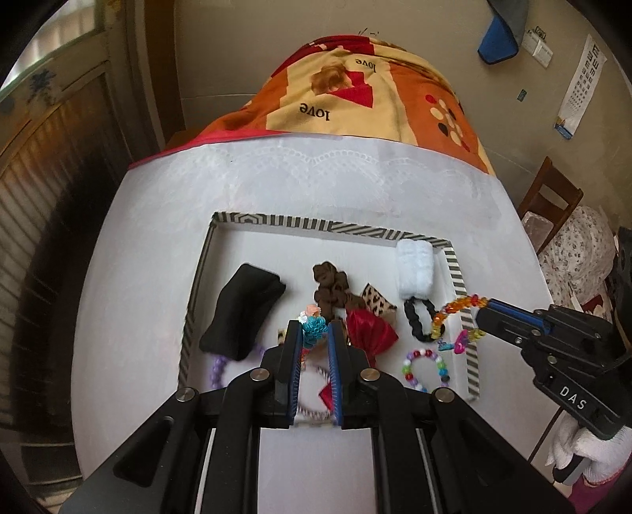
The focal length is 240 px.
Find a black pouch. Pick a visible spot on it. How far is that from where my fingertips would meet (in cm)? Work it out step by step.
Where the fingertips would meet: at (315, 328), depth ≈ 13.1 cm
Black pouch: at (241, 312), depth ≈ 22.2 cm
Ahead = object depth - fingertip depth = 22.2 - 13.1 = 9.1 cm
Right of the fingertips ≈ -7.1 cm
Down from the fingertips ≈ 1.1 cm
Total distance = sqrt(ahead^2 + right^2 + down^2) = sqrt(9.1^2 + (-7.1)^2 + 1.1^2) = 11.6 cm
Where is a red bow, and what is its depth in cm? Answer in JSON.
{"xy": [371, 332], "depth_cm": 22.8}
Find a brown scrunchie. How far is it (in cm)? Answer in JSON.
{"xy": [332, 287], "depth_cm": 26.7}
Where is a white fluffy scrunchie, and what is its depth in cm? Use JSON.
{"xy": [415, 269], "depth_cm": 28.1}
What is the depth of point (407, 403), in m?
0.064
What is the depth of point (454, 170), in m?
0.373
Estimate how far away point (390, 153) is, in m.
0.346
